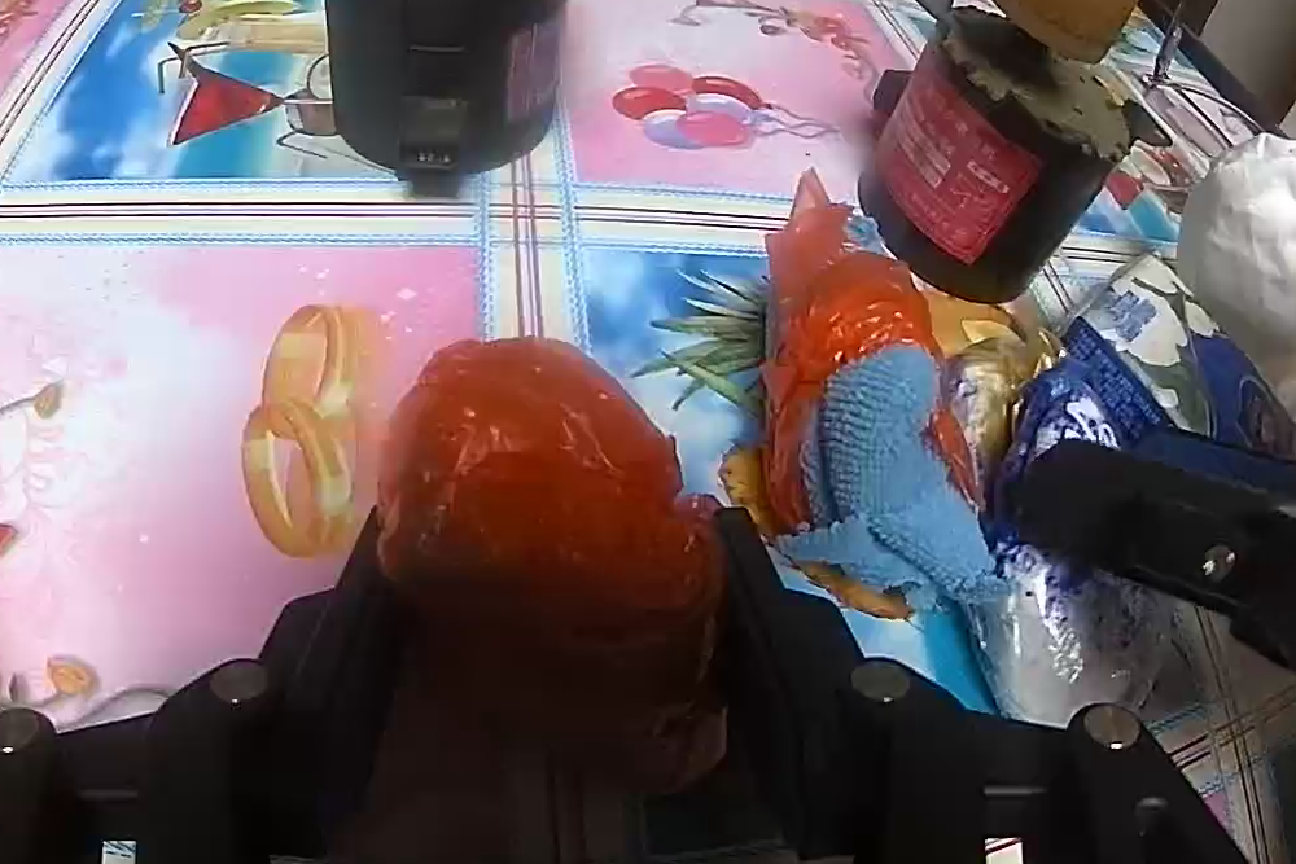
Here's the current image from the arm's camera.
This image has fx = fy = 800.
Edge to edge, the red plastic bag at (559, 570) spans 1.8 inches.
